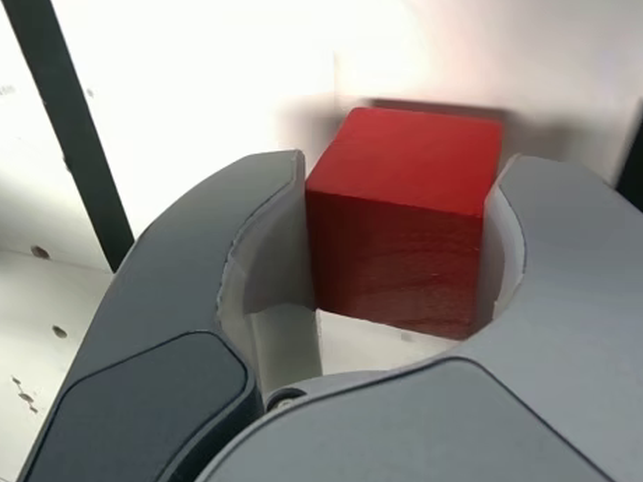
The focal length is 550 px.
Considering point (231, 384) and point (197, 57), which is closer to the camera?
point (231, 384)

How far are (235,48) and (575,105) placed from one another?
95 mm

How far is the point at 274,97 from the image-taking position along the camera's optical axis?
0.17 metres

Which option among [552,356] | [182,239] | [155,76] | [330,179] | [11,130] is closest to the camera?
[552,356]

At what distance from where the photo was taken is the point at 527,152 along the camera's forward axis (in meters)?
0.15

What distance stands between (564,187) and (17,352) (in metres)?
0.35

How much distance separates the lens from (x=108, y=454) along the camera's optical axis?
0.208 ft

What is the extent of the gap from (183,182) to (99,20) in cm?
6.2

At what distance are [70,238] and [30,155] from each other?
44 mm

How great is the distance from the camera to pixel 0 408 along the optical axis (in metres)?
0.42

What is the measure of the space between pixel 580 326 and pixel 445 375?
0.062 ft

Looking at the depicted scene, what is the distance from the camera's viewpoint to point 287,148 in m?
0.18

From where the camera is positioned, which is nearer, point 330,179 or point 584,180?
point 584,180

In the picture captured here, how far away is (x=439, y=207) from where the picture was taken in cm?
10.8

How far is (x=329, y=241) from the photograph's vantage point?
11.9cm

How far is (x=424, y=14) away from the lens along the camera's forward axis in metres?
0.14

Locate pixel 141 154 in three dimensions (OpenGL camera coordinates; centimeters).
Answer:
(-6.6, 3.2, -19.7)

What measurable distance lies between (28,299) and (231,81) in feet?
0.66

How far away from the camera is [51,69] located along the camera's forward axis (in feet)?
0.60

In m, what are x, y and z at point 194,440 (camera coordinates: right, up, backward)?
(-0.015, -0.023, -0.064)

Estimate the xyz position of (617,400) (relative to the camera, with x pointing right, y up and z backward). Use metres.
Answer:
(0.031, -0.017, -0.060)

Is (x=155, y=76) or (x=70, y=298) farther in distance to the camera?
(x=70, y=298)

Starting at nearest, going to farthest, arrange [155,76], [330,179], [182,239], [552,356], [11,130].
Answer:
[552,356] → [182,239] → [330,179] → [155,76] → [11,130]
